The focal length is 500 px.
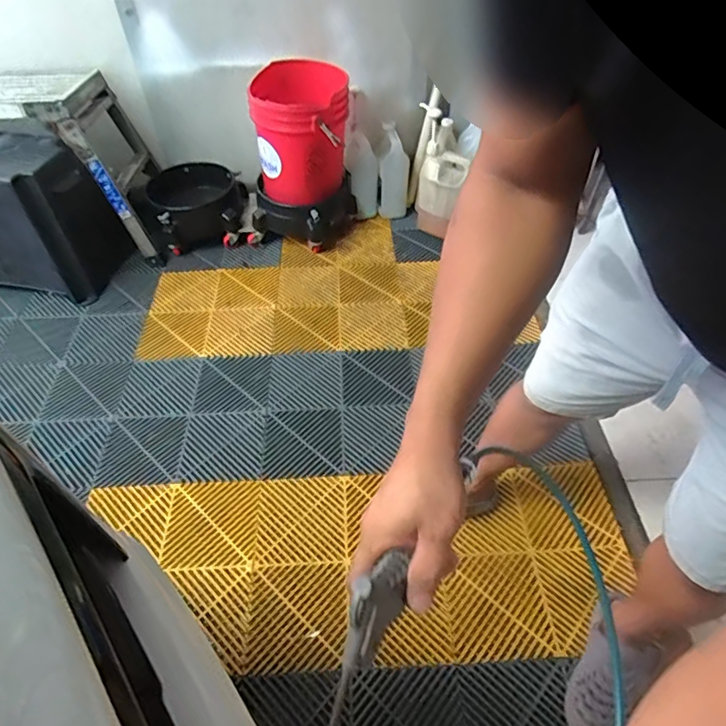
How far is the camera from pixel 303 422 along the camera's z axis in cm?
127.8

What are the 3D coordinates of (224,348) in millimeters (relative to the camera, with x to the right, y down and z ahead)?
(-401, -41, 1441)

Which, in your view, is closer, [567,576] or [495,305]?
[495,305]

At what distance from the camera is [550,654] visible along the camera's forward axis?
3.052 feet

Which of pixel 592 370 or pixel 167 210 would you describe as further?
pixel 167 210

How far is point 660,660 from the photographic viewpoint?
884 mm

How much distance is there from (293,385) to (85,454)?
0.533m

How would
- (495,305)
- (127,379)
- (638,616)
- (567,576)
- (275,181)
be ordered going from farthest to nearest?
(275,181), (127,379), (567,576), (638,616), (495,305)

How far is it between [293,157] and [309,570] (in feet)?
3.671

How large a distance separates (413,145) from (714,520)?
157.3 cm

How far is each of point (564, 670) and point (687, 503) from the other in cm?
51.9

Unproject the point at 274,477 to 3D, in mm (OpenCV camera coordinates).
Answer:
(-210, 271, 1177)

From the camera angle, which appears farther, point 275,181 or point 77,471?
point 275,181

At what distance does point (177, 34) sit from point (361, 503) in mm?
1437

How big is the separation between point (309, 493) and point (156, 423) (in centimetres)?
45.4

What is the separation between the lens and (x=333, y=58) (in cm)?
157.9

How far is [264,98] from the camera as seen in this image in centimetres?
141.9

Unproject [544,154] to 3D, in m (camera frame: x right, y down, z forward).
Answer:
(0.138, -0.159, 0.376)

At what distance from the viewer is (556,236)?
0.394 m

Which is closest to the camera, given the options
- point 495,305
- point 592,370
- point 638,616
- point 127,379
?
point 495,305

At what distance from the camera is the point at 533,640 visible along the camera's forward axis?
0.948 m

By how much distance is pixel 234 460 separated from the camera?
120.6 centimetres

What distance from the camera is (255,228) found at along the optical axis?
1.683 meters
